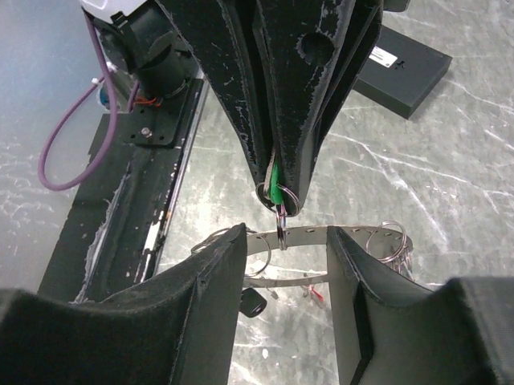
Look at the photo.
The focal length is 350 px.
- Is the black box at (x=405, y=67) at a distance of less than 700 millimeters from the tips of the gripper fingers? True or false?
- True.
